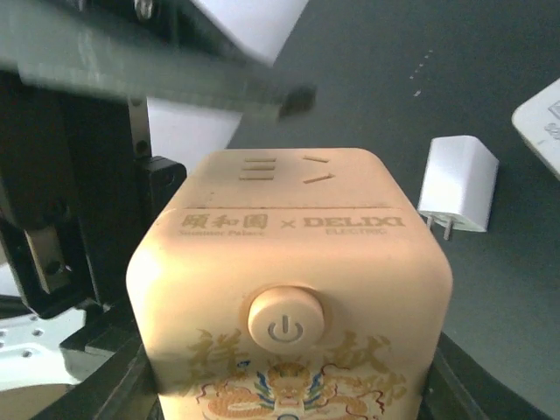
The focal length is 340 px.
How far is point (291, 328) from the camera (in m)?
0.060
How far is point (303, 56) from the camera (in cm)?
46.0
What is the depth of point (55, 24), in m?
0.070
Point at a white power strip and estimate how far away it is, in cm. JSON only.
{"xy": [535, 118], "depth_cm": 19.9}
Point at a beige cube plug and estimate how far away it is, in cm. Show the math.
Position in the image: (289, 280)
Edges: (127, 284), (451, 284)
Span in the image = 451 - 127 = 324 px
Physical span ≈ 5.8 cm
Depth = focal length * physical span / span in the image = 340 * 5.8 / 324 = 6.1 cm
